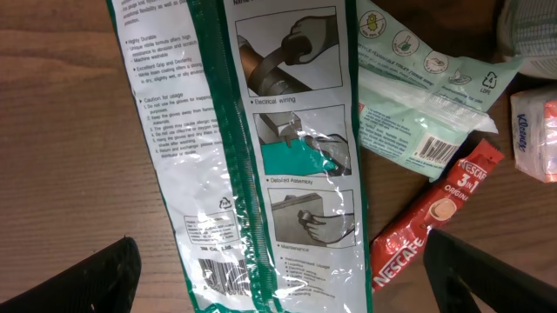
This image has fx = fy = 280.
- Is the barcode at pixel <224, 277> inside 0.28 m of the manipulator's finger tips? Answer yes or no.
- yes
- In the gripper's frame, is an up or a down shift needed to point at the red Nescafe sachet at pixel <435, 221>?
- down
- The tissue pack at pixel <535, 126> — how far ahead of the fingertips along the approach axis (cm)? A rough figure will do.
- approximately 8 cm
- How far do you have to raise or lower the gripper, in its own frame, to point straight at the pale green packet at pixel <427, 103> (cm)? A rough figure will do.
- 3 cm up
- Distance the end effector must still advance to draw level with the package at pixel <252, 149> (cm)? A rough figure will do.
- approximately 8 cm
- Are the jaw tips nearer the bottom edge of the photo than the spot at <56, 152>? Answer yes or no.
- yes
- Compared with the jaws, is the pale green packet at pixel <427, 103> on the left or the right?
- right
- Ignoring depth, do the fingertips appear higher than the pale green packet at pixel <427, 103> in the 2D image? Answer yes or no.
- no
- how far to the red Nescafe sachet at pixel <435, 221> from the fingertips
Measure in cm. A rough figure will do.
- approximately 15 cm
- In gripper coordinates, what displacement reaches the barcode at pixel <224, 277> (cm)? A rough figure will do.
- 4 cm left, then 9 cm down, then 8 cm forward
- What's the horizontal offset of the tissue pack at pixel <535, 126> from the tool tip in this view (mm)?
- 149 mm right
